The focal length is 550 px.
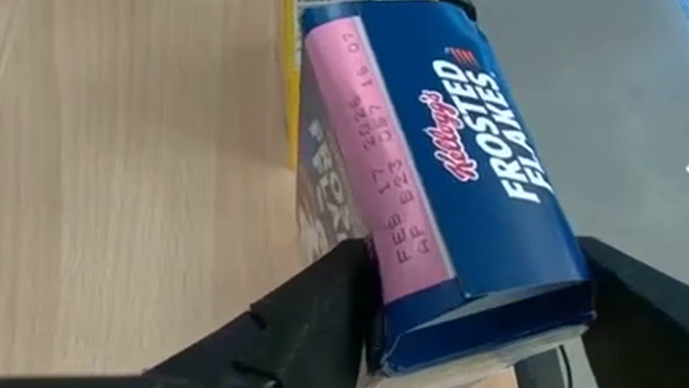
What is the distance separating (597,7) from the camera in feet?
5.719

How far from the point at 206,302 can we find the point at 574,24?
70.46 inches

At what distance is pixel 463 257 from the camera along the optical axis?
0.084m

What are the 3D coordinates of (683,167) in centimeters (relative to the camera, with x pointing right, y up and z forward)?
(97.1, 7.3, 146.1)

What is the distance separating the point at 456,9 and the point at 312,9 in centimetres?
2.9

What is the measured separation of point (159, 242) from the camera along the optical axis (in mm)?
215

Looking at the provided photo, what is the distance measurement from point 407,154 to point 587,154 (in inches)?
60.15

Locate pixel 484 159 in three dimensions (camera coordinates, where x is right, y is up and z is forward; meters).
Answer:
(0.024, 0.006, 0.092)

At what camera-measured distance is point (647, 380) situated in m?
0.072

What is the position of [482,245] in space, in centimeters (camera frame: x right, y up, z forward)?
(2.2, -0.8, 8.5)

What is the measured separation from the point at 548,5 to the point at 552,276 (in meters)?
1.878

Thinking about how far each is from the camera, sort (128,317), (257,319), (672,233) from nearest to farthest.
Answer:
(257,319) → (128,317) → (672,233)

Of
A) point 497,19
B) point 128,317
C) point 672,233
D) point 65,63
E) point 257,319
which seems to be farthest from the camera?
point 497,19

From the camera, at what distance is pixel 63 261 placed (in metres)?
0.210

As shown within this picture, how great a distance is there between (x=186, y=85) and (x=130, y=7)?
0.052 meters

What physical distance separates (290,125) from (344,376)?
5.42 inches

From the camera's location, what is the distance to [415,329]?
0.088m

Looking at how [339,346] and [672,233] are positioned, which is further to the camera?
[672,233]

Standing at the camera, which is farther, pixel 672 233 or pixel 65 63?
pixel 672 233

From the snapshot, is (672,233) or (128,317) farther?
(672,233)

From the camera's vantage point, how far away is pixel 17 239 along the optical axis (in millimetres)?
213

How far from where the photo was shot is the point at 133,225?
0.217 metres

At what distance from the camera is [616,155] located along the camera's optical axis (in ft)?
4.818
